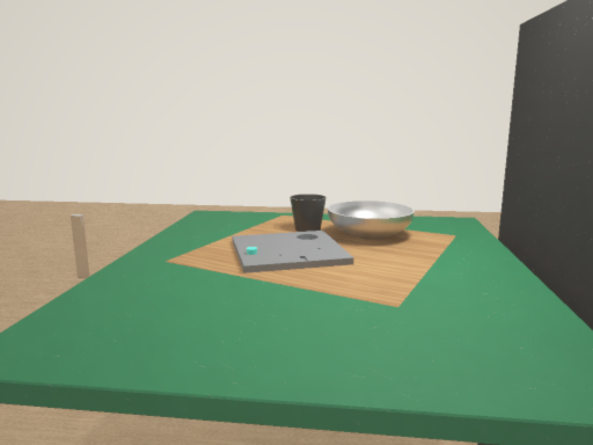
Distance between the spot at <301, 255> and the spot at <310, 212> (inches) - 8 inches
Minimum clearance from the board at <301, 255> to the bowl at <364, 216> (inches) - 1 inch
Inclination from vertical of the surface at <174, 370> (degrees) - 90°
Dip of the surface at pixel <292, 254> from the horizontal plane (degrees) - 0°
